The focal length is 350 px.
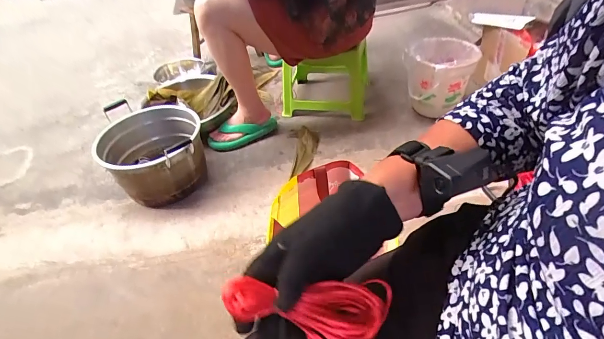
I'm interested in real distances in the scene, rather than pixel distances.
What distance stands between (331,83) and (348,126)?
31.9 centimetres

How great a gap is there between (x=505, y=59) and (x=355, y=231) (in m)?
1.260

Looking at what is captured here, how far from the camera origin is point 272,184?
115.3 centimetres

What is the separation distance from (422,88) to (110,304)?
1.085m

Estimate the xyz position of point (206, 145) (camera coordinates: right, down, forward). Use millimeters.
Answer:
(-353, -87, 1304)

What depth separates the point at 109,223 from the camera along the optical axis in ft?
3.578

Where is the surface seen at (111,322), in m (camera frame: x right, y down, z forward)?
(-0.443, 0.356, 0.822)

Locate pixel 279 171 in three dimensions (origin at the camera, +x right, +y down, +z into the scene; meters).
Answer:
(-0.075, 0.006, 1.184)

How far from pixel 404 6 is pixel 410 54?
0.629 meters

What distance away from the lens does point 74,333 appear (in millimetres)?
814

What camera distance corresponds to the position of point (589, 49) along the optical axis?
240mm

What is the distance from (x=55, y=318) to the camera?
842mm

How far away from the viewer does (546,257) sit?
203 millimetres

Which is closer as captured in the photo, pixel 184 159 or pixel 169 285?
pixel 169 285

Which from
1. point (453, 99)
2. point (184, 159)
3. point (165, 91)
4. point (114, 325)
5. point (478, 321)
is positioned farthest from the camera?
point (165, 91)

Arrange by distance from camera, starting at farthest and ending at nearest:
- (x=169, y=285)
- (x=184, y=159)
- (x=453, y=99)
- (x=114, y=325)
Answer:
(x=453, y=99)
(x=184, y=159)
(x=169, y=285)
(x=114, y=325)

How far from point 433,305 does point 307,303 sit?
13.7cm

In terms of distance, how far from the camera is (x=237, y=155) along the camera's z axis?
4.131ft

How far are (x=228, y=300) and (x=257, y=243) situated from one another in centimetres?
70.3

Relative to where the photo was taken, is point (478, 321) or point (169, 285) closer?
point (478, 321)

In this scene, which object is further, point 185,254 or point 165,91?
point 165,91

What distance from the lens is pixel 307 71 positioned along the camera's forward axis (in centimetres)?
145.8

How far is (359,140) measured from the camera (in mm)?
1240
